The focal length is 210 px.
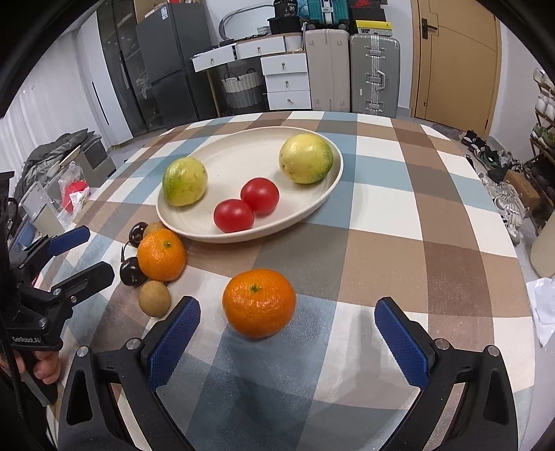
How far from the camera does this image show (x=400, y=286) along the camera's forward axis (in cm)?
14.9

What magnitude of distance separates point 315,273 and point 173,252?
11.9 centimetres

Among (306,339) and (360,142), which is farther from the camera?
(360,142)

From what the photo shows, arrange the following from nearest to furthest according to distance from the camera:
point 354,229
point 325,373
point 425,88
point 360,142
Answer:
point 325,373 → point 354,229 → point 360,142 → point 425,88

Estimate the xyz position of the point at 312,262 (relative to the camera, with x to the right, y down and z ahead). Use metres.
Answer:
(0.021, 0.019, 0.173)

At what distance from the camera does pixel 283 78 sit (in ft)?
4.750

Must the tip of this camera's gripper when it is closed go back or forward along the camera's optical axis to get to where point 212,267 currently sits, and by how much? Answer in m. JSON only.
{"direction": "forward", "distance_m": 0.052}

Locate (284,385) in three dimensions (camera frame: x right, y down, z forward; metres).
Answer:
(-0.002, 0.094, 0.115)

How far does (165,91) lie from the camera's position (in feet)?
5.396

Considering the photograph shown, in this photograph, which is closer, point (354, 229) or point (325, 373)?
point (325, 373)

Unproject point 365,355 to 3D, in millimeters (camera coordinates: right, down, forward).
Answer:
(52, 77, 121)

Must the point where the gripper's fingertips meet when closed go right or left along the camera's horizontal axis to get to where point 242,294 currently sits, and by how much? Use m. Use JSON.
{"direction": "left", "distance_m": 0.028}

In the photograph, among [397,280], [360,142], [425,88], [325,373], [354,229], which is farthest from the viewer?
[425,88]

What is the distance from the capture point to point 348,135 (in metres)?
0.319

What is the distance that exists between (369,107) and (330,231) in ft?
5.928

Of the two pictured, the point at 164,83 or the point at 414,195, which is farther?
the point at 164,83

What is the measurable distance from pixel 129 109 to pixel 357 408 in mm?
3597

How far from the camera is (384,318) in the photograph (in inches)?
3.91

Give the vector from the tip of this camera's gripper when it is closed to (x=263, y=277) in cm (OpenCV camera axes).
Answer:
(-1.6, -1.4, 0.0)

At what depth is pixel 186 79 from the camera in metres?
1.523

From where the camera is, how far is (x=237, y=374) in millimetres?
122

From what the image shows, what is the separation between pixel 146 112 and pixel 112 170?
4.100 feet

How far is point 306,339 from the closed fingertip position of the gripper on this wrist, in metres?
0.034

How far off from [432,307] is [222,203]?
19.8 cm

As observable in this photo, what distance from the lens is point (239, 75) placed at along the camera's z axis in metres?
1.646

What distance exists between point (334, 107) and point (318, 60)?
0.454m

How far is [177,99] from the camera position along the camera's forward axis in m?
1.726
